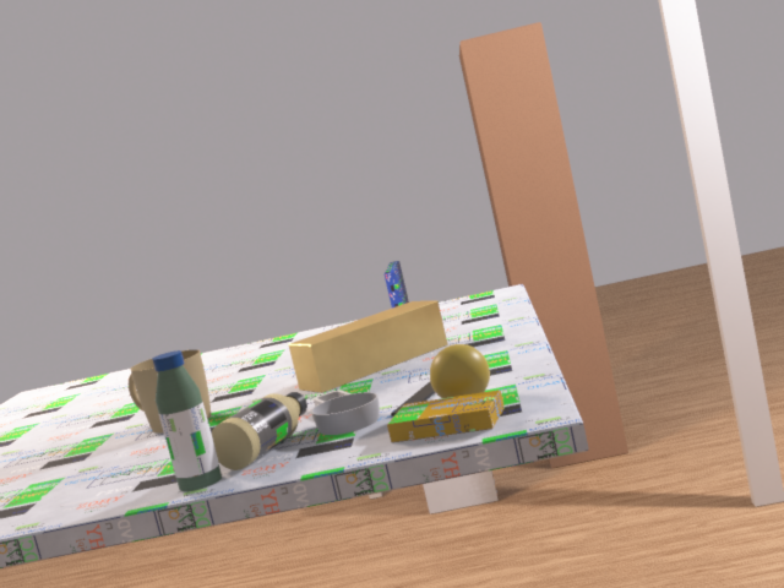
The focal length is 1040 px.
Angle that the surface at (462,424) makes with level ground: 90 deg
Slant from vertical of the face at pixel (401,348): 0 deg
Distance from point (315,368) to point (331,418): 23 centimetres
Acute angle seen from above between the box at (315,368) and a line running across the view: 36 deg
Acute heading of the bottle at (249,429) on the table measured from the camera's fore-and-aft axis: 27 deg
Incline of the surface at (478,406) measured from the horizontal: 1 deg
